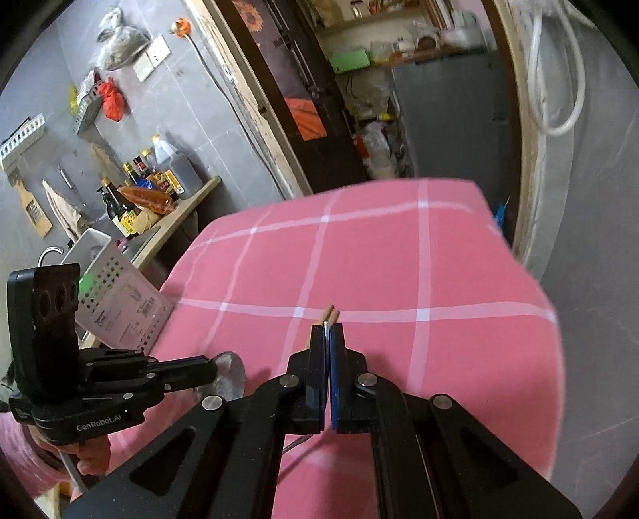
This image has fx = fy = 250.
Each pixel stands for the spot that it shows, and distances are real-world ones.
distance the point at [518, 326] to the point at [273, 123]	28 inches.
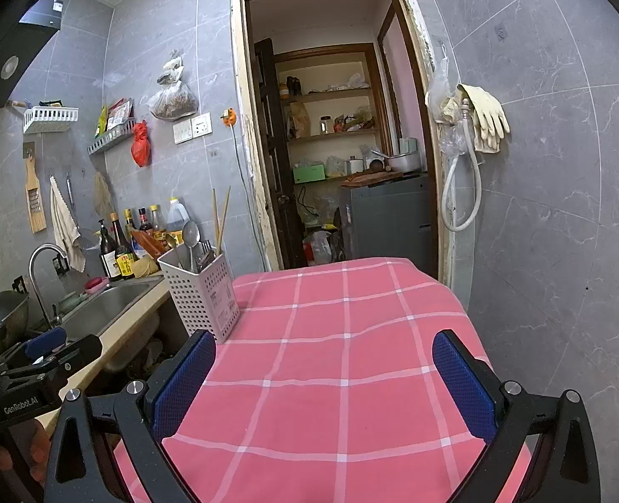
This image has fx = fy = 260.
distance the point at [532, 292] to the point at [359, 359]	25 inches.
